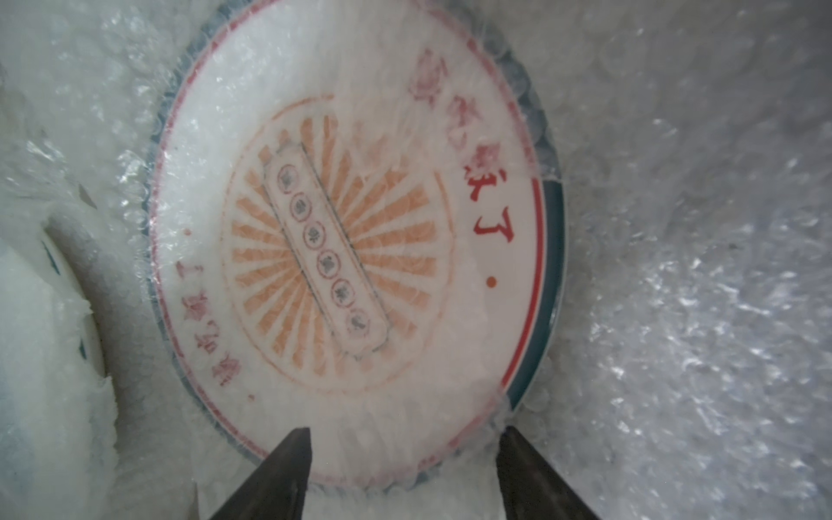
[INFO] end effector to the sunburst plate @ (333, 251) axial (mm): 44
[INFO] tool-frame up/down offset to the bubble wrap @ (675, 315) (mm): up: 40
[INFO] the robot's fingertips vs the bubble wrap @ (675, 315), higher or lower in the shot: lower
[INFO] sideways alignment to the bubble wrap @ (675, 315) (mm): right: 72
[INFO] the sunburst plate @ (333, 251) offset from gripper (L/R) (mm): left: 31
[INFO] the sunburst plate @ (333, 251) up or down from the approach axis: up
